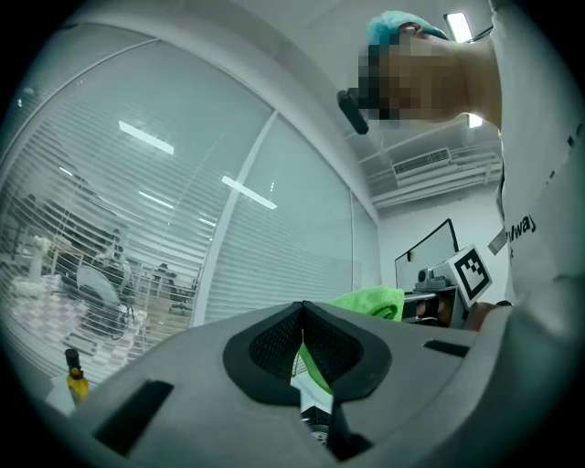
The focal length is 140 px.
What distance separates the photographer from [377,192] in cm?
230.9

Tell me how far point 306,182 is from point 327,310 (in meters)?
0.913

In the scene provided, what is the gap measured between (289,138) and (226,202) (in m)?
0.699

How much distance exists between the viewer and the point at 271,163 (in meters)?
0.710

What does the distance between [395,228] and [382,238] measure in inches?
11.70

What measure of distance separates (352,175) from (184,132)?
1780 mm

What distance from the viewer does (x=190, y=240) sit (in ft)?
1.279

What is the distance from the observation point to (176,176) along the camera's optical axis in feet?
1.230

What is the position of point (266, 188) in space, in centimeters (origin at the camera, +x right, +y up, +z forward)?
(-15.2, 22.5, 65.8)

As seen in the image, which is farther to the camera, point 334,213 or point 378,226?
point 378,226

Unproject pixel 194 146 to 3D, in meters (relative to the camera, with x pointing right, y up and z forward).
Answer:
(-0.411, 0.349, 0.422)

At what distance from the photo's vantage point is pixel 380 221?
2.330 m

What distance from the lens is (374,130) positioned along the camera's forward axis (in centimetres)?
156.0

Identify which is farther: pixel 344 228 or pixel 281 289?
pixel 344 228

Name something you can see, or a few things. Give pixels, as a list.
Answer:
- cloth (371, 301)

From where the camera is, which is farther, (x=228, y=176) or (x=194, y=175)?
(x=228, y=176)

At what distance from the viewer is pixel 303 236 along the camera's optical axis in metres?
0.790

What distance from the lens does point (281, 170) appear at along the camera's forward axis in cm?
75.4
